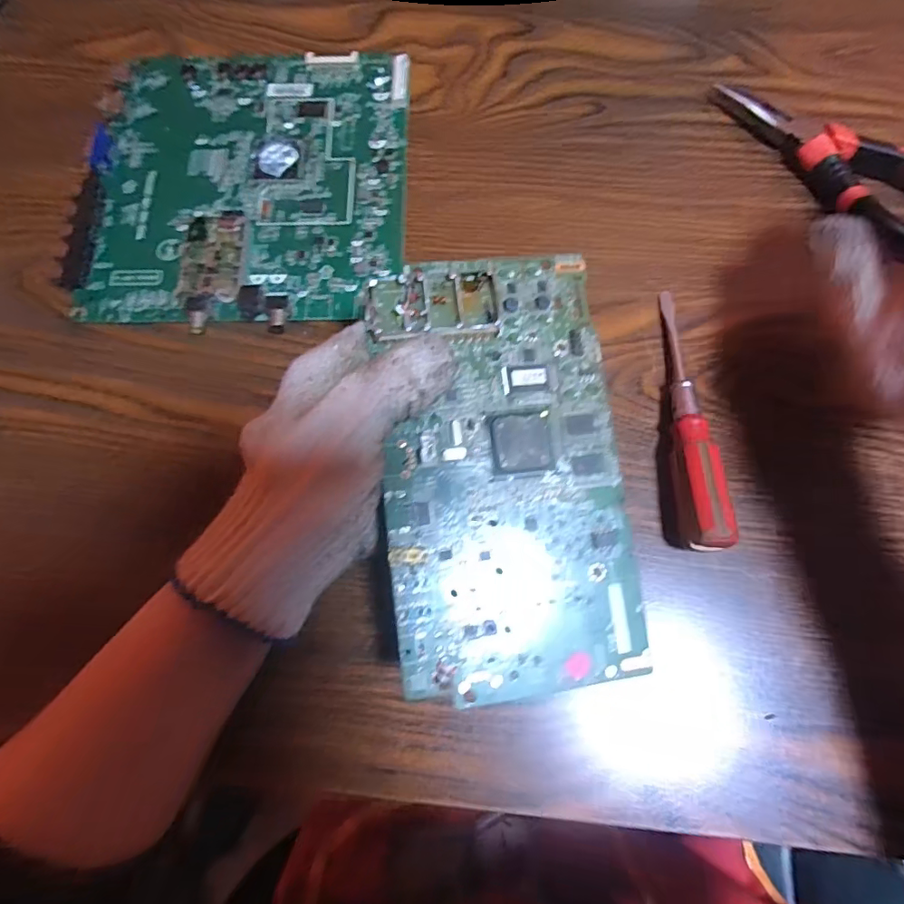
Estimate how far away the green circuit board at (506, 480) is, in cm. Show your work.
Edge pixels: (464, 260), (527, 700)
True size parallel to the image plane ≈ 18.8 cm
Size in the image = √((527 − 464)² + (700 − 260)²) = 444 px
Focal length ≈ 520 px
Depth = focal length × true size ÷ size in the image = 520 × 18.8 ÷ 444 = 22.0 cm
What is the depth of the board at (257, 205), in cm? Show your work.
Edge pixels: (76, 198), (405, 196)
True size parallel to the image plane ≈ 19.2 cm
Size in the image = √((405 − 76)² + (198 − 196)²) = 329 px
Depth = focal length × true size ÷ size in the image = 520 × 19.2 ÷ 329 = 30.3 cm
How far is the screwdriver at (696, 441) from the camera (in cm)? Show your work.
Edge pixels: (670, 293), (699, 551)
True size parallel to the image plane ≈ 13.0 cm
Size in the image = √((699 − 670)² + (551 − 293)²) = 260 px
Depth = focal length × true size ÷ size in the image = 520 × 13.0 ÷ 260 = 26.0 cm
